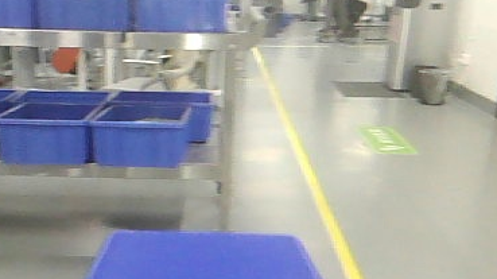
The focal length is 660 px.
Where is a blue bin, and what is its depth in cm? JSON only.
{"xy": [132, 134], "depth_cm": 240.9}
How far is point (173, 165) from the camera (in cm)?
246.1
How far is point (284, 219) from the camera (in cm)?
306.9
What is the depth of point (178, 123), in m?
2.412
